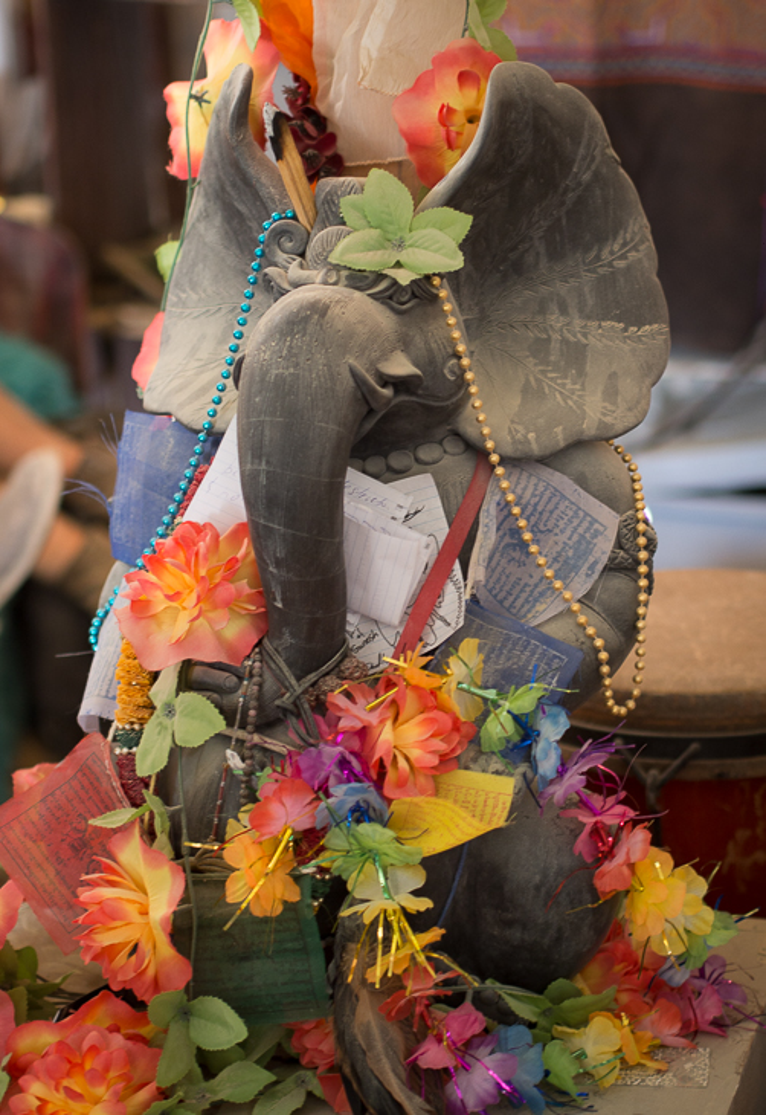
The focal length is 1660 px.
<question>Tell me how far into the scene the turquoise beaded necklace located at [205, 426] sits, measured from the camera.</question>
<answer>106.4 cm</answer>
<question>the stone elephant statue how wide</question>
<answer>30.8 cm</answer>
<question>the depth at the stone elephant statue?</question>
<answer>102.2 cm</answer>
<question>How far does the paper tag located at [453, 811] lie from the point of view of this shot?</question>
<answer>99.6 cm</answer>
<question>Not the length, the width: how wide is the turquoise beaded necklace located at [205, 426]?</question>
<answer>0.6 cm</answer>
